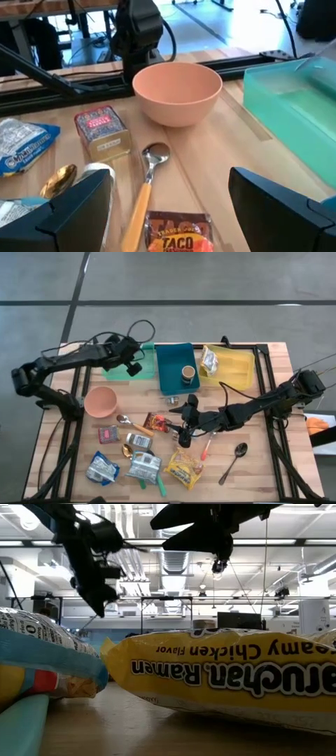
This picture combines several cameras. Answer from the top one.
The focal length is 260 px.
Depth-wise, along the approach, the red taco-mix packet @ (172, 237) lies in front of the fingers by 0.132 m.
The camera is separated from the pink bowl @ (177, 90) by 0.496 m.
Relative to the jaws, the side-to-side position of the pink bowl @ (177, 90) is 0.039 m to the right.
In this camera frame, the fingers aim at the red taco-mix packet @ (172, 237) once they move down.
